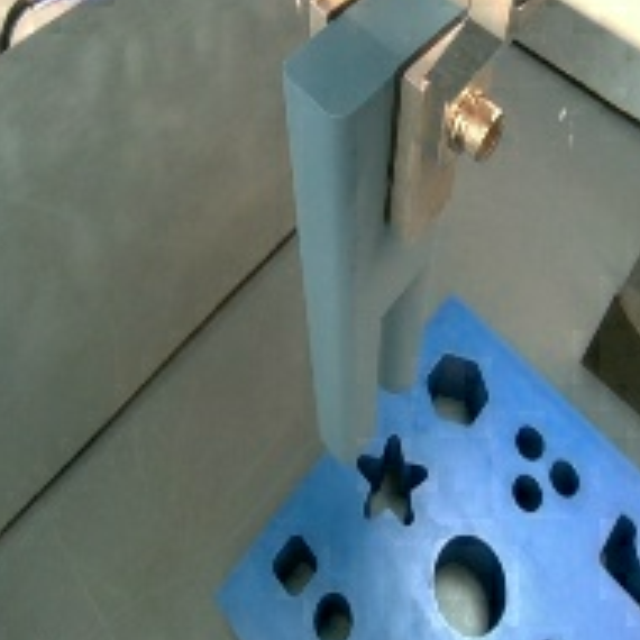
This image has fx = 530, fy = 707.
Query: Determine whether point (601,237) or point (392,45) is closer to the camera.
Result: Point (392,45)
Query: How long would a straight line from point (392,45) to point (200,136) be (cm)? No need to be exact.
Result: 34 cm
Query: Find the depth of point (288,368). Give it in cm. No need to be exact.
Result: 44 cm
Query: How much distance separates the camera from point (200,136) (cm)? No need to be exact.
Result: 44 cm
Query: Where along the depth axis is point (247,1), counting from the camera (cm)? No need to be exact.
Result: 45 cm
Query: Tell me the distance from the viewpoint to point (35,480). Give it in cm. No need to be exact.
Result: 40 cm
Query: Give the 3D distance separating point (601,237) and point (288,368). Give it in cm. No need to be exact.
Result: 30 cm
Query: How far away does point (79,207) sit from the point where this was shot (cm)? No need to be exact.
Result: 40 cm
